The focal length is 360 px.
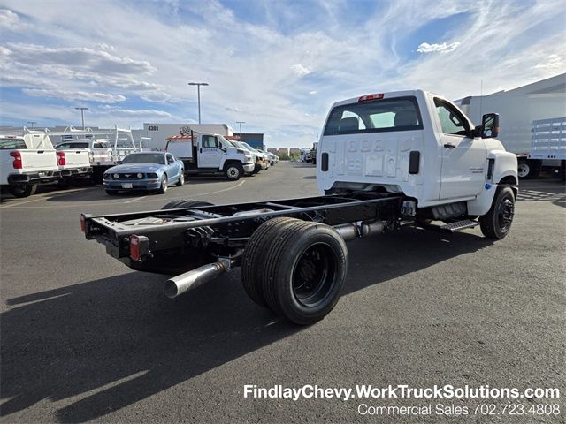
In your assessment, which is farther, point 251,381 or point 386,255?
point 386,255

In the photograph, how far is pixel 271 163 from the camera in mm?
39219

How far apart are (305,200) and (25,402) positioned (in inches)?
153

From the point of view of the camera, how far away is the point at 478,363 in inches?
107

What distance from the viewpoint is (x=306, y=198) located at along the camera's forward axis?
542 cm

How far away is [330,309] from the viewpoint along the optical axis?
3.42 meters

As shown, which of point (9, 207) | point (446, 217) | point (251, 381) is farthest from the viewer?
point (9, 207)

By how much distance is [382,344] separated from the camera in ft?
9.82

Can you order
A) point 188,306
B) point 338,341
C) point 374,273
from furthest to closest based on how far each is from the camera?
point 374,273, point 188,306, point 338,341

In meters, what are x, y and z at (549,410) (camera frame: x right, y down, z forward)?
(1.68, 1.25, 2.26)

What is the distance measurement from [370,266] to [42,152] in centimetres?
1221

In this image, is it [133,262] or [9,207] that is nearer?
[133,262]

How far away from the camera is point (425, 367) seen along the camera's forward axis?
268cm

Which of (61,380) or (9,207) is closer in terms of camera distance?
(61,380)

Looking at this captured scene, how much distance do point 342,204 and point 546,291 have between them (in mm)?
2512

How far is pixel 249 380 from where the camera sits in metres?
2.53

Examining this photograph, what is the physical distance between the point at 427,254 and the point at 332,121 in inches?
104

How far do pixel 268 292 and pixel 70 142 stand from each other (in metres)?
18.3

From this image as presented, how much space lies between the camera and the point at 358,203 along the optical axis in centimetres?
457

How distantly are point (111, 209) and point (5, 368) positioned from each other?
7.50 m

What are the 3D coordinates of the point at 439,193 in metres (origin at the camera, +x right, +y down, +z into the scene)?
(2.19, -0.25, 5.00)

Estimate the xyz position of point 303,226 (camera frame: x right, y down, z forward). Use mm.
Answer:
(187, 132, 3234)

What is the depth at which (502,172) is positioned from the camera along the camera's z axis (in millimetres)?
6066
